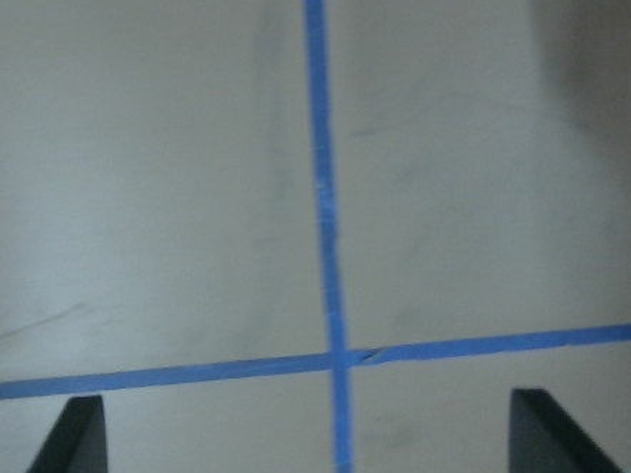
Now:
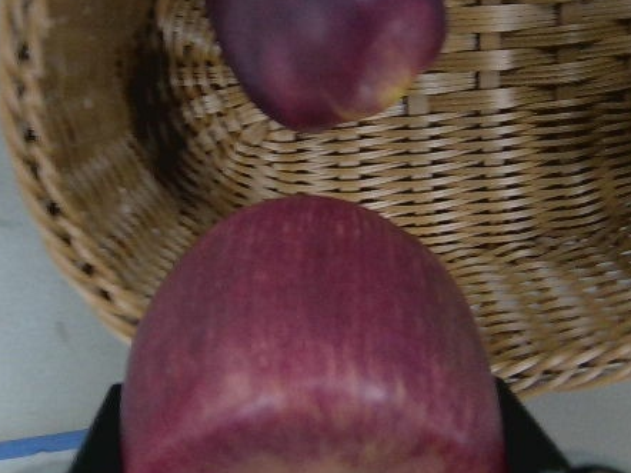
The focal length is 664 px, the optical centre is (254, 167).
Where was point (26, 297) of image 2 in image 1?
[588, 193]
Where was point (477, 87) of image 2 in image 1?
out of view
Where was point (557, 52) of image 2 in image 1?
out of view
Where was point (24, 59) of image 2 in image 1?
out of view
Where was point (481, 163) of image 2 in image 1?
out of view
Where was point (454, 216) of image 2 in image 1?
out of view
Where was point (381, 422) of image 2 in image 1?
out of view
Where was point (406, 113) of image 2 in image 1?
out of view
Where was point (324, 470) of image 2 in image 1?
out of view
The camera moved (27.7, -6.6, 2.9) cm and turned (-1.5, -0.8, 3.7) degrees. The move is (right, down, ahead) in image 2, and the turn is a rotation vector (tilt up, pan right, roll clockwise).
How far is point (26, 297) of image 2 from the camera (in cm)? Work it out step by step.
Match in image 1: (588, 193)
Lens distortion: small
Without the rotation = (588, 193) rotated by (1.5, 0.8, -3.7) degrees = (600, 154)
Disparity in x = 600 - 26 = 574 px
Pixels from centre = 600 - 254 = 346 px
Depth = (focal length × move right - pixels from centre × move ahead) / disparity = (664 × 27.7 - 346 × 2.9) / 574 = (18392.8 - 1003.4) / 574 = 17389.4 / 574 = 30.3 cm
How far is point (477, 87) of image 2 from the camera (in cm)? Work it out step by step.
Match in image 1: out of view, so can't triangulate
Depth ≈ 28.4 cm
